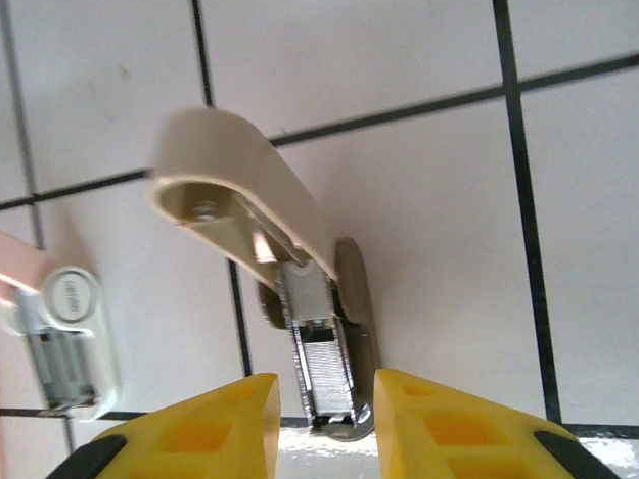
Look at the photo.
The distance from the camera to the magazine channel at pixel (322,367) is 0.122 m.
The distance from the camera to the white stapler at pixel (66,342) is 0.159 m.
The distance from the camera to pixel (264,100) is 0.142 m.
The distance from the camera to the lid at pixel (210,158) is 0.070 m.
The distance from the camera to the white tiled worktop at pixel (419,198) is 0.126 m.
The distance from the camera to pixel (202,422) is 0.069 m.
